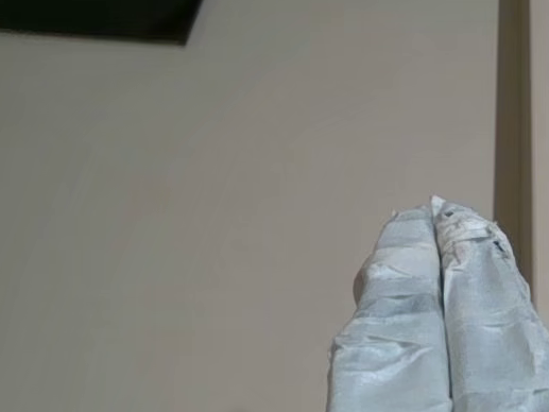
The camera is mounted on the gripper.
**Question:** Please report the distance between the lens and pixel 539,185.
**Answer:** It's roughly 225 millimetres from the lens.

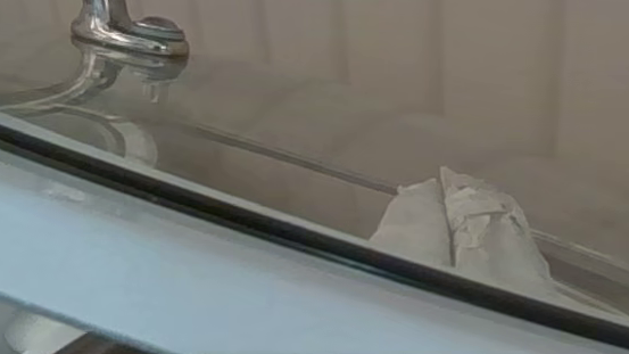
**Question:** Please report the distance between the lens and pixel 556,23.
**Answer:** It's roughly 369 millimetres from the lens.

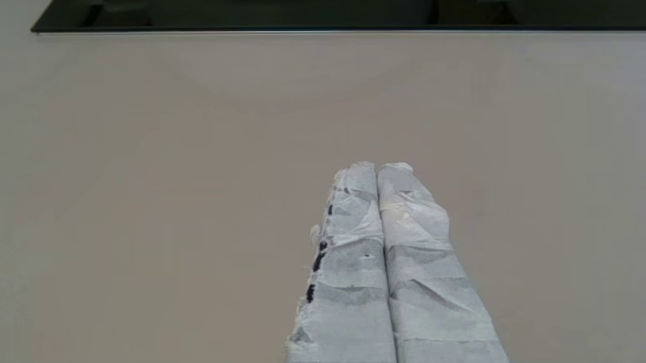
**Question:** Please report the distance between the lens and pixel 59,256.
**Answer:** It's roughly 276 millimetres from the lens.

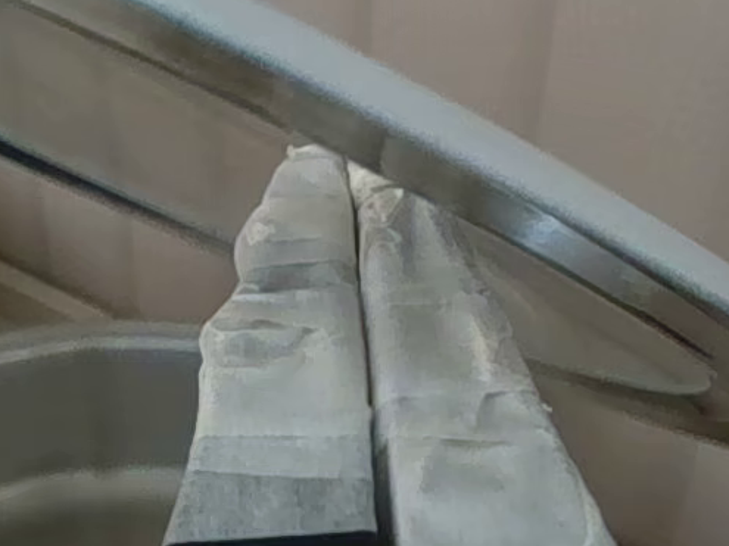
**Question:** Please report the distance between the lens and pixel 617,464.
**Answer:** It's roughly 409 millimetres from the lens.

